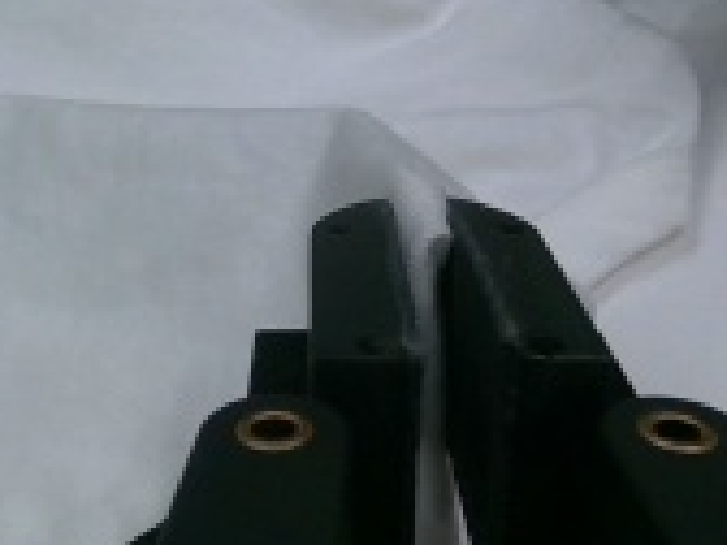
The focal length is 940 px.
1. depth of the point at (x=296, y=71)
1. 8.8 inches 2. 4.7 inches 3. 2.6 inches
1
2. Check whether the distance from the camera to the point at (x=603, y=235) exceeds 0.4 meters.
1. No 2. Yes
1
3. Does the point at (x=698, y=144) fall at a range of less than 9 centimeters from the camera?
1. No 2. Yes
1
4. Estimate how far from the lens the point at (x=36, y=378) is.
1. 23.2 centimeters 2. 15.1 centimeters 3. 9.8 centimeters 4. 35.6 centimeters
2
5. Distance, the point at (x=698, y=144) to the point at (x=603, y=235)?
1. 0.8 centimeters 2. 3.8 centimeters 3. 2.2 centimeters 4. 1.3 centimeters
2
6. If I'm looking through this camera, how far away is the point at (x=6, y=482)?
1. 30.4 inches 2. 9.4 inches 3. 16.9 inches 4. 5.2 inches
4
